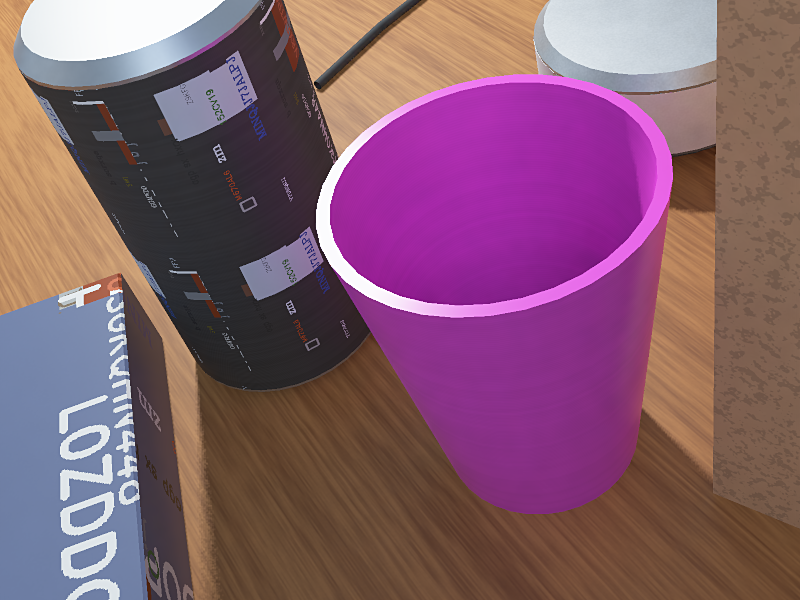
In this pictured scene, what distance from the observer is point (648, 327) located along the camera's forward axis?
0.214 m

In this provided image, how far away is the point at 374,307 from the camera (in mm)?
191

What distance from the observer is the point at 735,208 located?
0.564 ft

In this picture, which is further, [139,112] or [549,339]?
[139,112]

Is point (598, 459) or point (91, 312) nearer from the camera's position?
point (598, 459)

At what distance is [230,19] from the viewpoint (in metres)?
0.219

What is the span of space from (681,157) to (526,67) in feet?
0.276

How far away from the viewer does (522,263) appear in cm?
26.0

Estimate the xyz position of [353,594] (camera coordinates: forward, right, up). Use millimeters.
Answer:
(248, -12, -75)

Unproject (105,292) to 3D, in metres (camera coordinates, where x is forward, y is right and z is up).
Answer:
(0.298, -0.091, 0.002)

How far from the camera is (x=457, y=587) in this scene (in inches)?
9.57

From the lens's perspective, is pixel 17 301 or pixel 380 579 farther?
pixel 17 301

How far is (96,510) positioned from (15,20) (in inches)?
14.50

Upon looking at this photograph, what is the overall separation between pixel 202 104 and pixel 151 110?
1.2cm

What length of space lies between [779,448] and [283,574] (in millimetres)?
129

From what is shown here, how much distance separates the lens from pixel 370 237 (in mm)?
229

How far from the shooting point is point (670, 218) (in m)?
0.312
